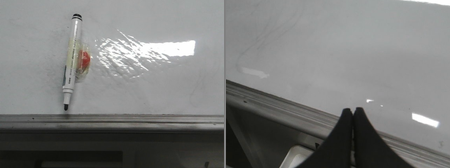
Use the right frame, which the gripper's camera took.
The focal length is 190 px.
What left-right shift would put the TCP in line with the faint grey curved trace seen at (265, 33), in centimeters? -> left: 8.4 cm
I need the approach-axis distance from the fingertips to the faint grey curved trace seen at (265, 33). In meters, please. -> 0.089 m
